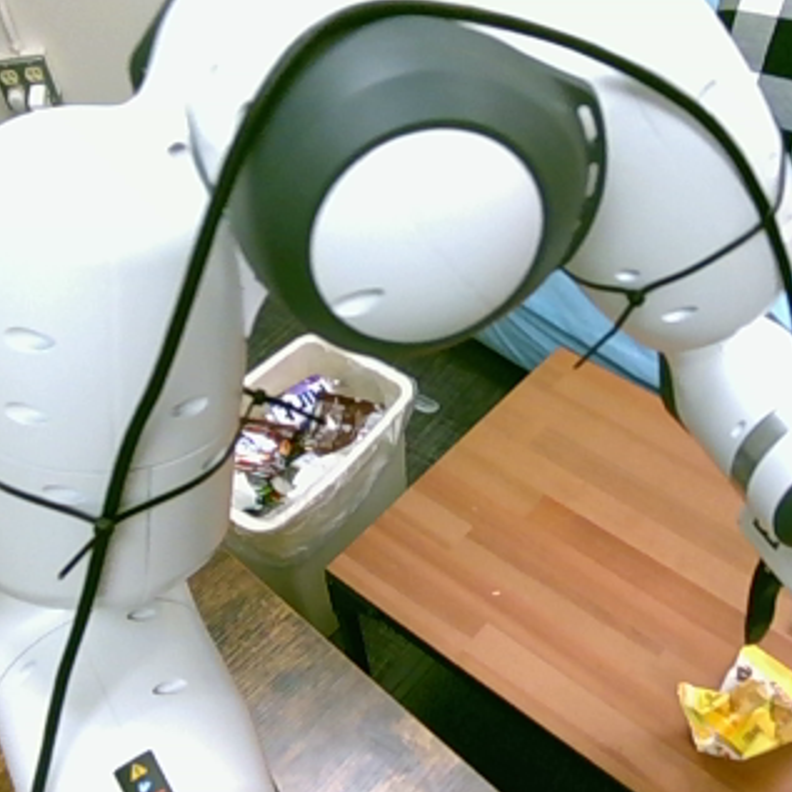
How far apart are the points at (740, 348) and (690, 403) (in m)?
0.05
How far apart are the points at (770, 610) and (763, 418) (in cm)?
28.0
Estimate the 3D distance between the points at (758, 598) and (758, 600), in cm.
0.2
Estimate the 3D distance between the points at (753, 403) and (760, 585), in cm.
26.1
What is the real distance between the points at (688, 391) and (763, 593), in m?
0.25
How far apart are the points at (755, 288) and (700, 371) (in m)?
0.22
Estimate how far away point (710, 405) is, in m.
0.62
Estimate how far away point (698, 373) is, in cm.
63.4
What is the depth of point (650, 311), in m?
0.42
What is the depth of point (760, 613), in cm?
80.9
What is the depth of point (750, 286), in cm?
41.7
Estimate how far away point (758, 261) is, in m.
0.41
